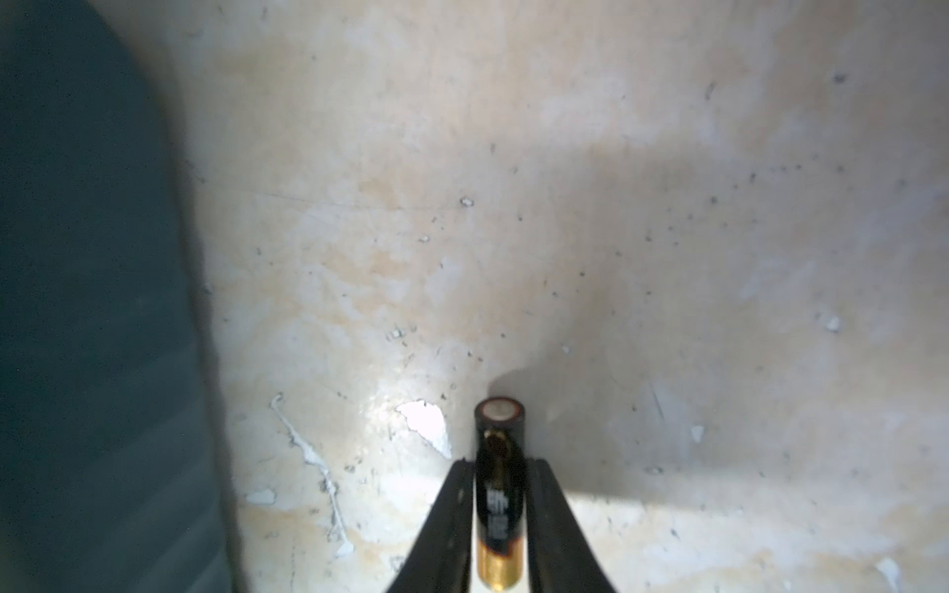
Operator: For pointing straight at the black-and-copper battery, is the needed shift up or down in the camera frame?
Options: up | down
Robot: up
